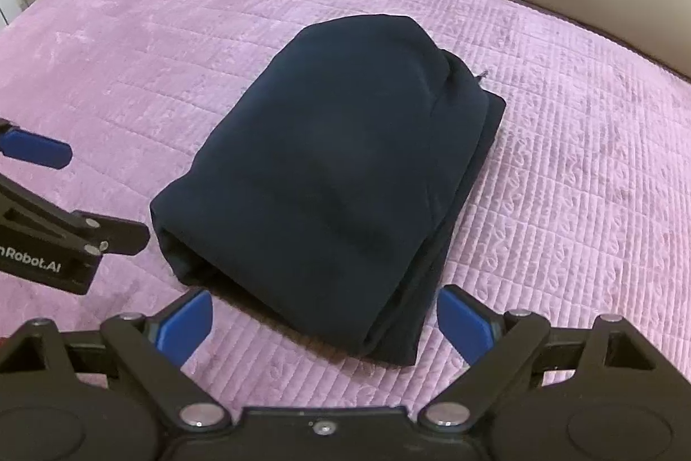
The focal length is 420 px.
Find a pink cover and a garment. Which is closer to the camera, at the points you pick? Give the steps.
Pink cover: at (624, 190), depth ≈ 41.6 cm
Garment: at (317, 207), depth ≈ 32.5 cm
Compare the depths: 32.5 < 41.6
Answer: garment
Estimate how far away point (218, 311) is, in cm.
35.9
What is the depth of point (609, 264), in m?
0.366
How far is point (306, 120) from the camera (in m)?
0.362
